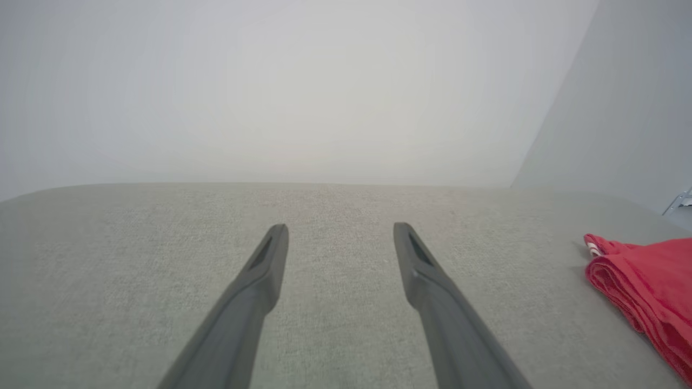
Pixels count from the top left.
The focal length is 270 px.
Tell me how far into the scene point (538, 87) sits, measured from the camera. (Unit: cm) About 58.2 centimeters from the camera.
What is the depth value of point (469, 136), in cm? The depth is 62.0 centimeters.
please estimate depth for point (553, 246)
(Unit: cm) It's roughly 29.5 centimeters from the lens.
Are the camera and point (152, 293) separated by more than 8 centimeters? Yep.
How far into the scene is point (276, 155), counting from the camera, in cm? 55.1 centimeters or so.
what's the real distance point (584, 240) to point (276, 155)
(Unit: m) Just about 0.514 meters.
